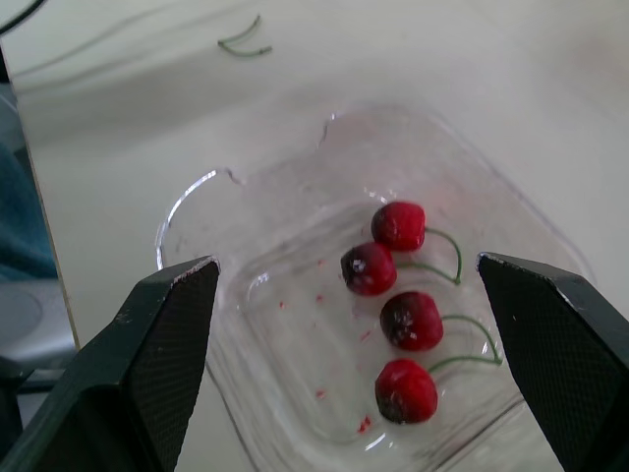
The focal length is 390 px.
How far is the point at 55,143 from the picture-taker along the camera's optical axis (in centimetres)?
28.8

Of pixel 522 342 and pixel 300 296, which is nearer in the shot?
pixel 522 342

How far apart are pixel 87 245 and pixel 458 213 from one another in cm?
23.6

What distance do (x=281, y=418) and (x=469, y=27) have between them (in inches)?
13.48

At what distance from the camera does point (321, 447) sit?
19.0cm

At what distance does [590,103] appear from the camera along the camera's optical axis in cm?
28.9

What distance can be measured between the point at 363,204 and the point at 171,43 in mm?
228

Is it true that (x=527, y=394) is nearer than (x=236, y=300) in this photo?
Yes

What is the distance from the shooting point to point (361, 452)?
190 mm

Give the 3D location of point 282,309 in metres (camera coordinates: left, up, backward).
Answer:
(0.019, -0.042, -0.224)

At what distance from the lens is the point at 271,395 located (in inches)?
7.99

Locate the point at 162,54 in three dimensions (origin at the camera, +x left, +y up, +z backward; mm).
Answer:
(129, 154, -328)

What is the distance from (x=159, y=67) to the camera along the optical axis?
12.65 inches

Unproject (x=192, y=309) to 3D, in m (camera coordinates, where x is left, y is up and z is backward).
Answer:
(0.026, -0.015, -0.081)

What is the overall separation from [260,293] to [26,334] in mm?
275

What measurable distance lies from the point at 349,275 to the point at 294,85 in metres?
0.171

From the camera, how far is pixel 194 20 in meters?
0.348

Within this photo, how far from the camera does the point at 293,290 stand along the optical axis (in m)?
0.228

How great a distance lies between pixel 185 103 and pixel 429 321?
239 millimetres

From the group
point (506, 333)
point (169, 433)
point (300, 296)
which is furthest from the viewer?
point (300, 296)

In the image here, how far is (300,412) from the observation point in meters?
0.199

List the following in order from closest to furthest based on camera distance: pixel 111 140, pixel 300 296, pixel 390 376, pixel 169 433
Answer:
pixel 169 433 < pixel 390 376 < pixel 300 296 < pixel 111 140

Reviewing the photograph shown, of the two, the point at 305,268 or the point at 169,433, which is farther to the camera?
the point at 305,268
